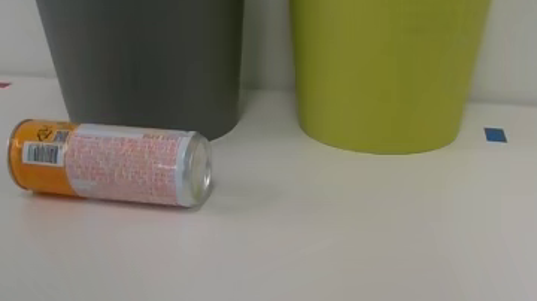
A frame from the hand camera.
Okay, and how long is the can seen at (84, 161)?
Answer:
139 mm.
